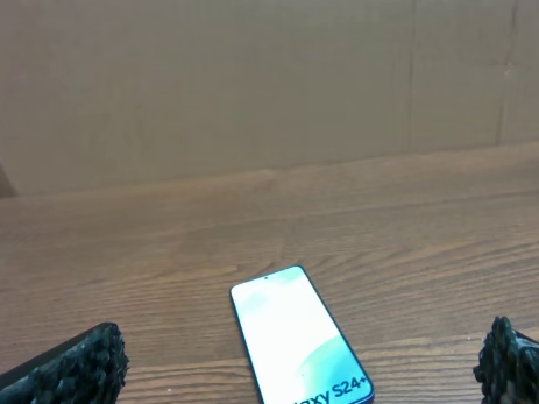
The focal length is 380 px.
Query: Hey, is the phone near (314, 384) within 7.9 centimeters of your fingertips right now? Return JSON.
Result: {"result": false}
